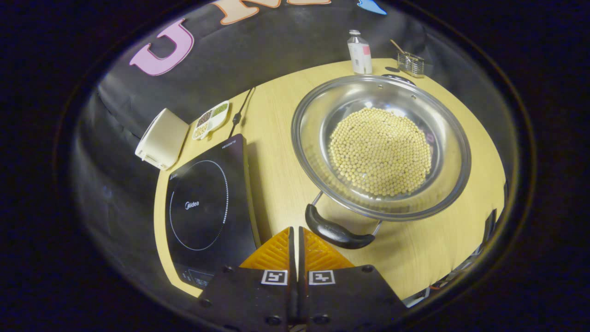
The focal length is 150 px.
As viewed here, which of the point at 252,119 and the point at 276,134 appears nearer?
the point at 276,134

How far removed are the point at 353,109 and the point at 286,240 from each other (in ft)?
0.898

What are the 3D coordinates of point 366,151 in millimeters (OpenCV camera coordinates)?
(116, -33, 222)

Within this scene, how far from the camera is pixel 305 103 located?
0.221 m

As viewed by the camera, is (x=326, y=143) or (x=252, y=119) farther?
(x=252, y=119)

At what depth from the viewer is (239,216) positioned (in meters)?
0.198

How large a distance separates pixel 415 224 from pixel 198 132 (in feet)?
1.994

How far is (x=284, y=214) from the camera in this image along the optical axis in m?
0.231

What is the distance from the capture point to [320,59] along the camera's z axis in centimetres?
39.2

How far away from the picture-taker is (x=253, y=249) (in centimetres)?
17.0

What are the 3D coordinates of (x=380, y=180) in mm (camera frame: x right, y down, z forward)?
(128, 19, 198)

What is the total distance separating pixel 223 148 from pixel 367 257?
333 millimetres

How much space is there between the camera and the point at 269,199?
0.820ft

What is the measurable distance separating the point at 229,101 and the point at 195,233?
0.500m

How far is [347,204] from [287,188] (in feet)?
0.425

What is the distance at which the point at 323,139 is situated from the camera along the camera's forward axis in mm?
246

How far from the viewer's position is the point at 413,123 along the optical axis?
19.7cm

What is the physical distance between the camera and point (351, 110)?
0.828 feet

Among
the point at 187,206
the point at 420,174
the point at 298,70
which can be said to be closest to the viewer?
the point at 420,174

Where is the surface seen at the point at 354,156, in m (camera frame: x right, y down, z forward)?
(0.096, -0.025, 0.227)

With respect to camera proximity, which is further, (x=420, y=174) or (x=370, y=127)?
(x=370, y=127)

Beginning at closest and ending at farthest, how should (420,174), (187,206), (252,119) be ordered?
(420,174) < (187,206) < (252,119)

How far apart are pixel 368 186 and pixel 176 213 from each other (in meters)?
0.380
